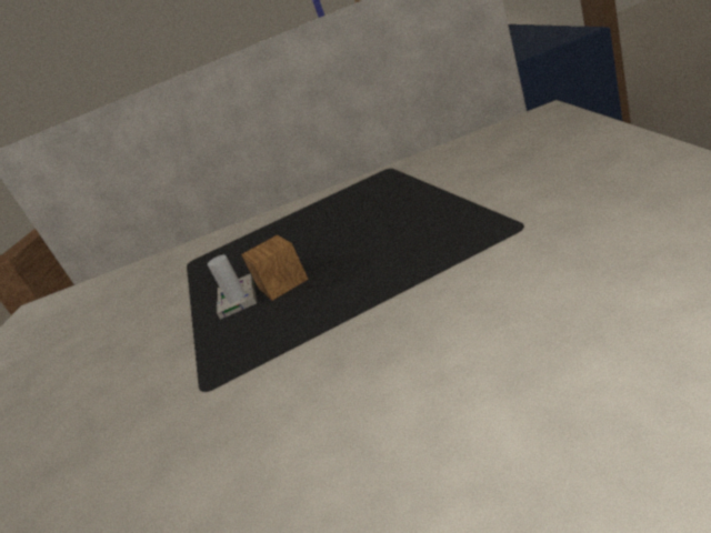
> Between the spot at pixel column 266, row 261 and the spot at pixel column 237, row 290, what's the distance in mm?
approximately 55 millimeters
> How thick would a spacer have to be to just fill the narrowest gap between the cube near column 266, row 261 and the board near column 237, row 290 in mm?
approximately 5 millimeters
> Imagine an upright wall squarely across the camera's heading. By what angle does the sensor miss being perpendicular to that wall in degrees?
approximately 65 deg
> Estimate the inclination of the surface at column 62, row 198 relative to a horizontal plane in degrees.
approximately 90 deg
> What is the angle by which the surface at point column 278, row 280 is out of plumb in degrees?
approximately 0 deg
